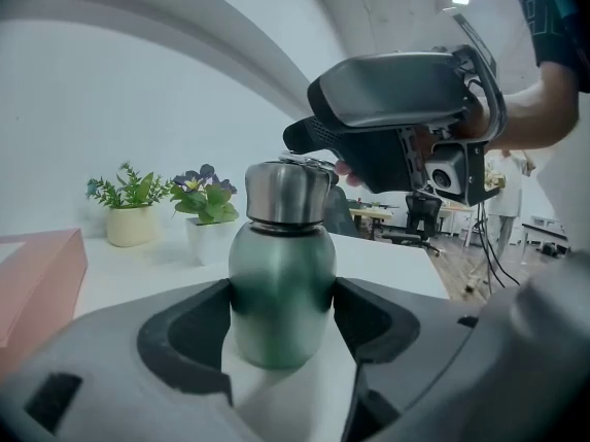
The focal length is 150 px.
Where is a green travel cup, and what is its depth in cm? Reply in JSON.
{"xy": [281, 282], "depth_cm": 6.7}
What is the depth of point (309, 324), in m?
0.07
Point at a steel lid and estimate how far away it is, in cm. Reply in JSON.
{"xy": [283, 193], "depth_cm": 7.0}
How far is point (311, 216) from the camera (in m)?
0.07
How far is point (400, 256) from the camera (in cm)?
26.8
